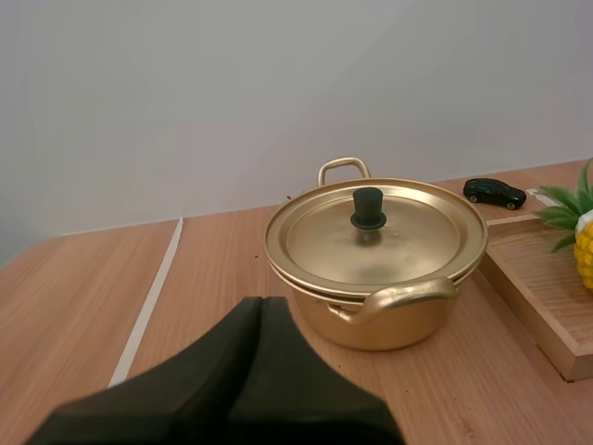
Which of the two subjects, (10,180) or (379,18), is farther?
(10,180)

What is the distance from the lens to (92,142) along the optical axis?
443mm

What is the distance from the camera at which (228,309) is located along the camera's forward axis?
13.17 inches

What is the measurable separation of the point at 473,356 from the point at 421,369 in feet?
0.132

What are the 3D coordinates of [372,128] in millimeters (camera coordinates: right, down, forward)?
(88, -119, 460)

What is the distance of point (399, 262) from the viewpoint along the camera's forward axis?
9.59 inches

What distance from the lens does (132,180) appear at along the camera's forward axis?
0.473 meters

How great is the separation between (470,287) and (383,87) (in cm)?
25.5

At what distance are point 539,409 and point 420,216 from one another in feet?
0.491

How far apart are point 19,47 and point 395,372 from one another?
48.9cm

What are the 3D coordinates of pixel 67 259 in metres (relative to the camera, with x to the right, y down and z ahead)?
(-0.298, 0.047, 0.450)

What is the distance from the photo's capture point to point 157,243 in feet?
1.485

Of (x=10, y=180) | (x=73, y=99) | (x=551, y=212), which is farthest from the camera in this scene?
(x=10, y=180)

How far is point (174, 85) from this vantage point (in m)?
0.416

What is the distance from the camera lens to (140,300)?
0.361 meters

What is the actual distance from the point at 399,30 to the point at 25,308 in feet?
1.658

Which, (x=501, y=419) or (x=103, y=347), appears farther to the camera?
(x=103, y=347)

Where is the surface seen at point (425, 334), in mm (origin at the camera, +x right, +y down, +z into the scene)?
(90, 83, 265)

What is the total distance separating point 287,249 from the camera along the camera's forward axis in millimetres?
282

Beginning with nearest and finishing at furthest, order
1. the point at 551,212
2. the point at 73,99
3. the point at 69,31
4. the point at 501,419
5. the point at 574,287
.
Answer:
the point at 501,419 → the point at 574,287 → the point at 551,212 → the point at 69,31 → the point at 73,99

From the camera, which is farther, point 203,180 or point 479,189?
point 203,180

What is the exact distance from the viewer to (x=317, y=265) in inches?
10.04

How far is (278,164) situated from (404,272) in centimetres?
28.1
